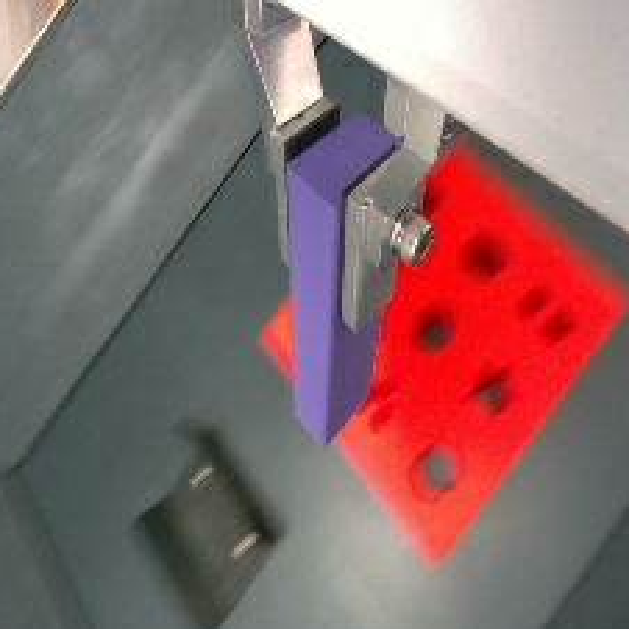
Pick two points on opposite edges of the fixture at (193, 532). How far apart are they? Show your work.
Real span: about 11.4 cm
Edges: (158, 553), (254, 498)
Span in the image = sqrt((254 - 158)^2 + (553 - 498)^2) = 111 px
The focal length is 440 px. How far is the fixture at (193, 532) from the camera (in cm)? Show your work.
Distance = focal length * real span / span in the image = 440 * 11.4 / 111 = 45.2 cm
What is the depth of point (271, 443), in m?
0.472
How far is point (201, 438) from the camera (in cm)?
44.1
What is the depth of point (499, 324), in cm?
38.3
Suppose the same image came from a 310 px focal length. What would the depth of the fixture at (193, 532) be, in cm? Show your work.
Distance = focal length * real span / span in the image = 310 * 11.4 / 111 = 31.8 cm
